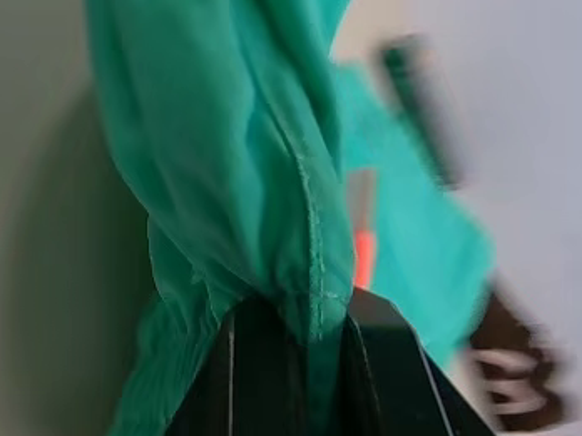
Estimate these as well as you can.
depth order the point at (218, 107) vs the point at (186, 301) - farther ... point at (186, 301)
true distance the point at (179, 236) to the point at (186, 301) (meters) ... 0.027
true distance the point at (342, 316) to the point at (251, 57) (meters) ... 0.033
